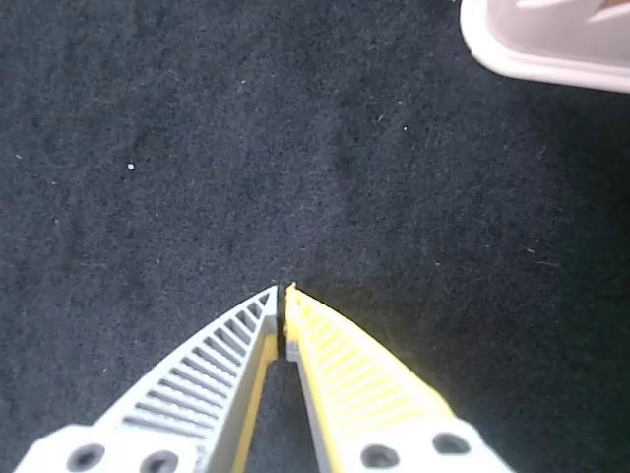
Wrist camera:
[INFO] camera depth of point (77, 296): 0.147 meters
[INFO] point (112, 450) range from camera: 0.071 meters
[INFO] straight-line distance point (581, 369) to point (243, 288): 0.100 meters
